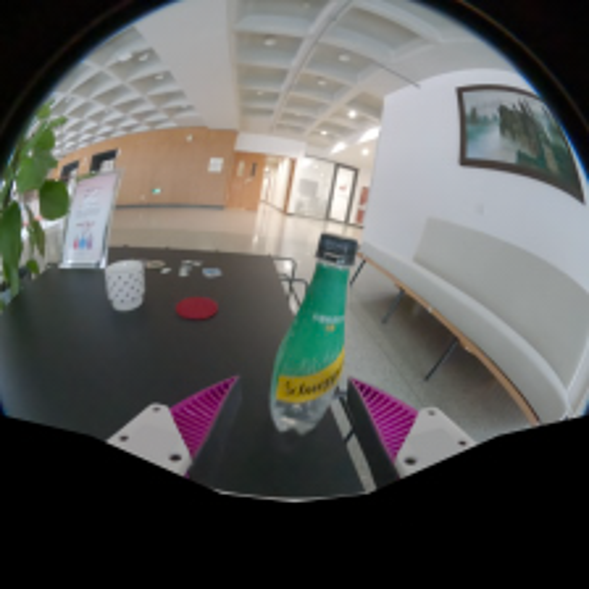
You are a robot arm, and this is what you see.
**Question:** What is the true 3D distance from the spot at pixel (219, 138) to the dark table at (106, 356) in inches? Digits only.
**Answer:** 312.5

**Question:** Is the white cup at (124, 285) nearer than 20 inches to the camera or not? Reply YES or NO.
**Answer:** YES

**Question:** Let me check the distance from the green plastic bottle at (316, 337) to the red coaster at (195, 308). (Unit: inches) Digits only.
**Answer:** 13.5

**Question:** Please compute the straight-line distance between the spot at pixel (206, 259) and the white cup at (124, 285). (Unit: inches) Digits only.
**Answer:** 16.3

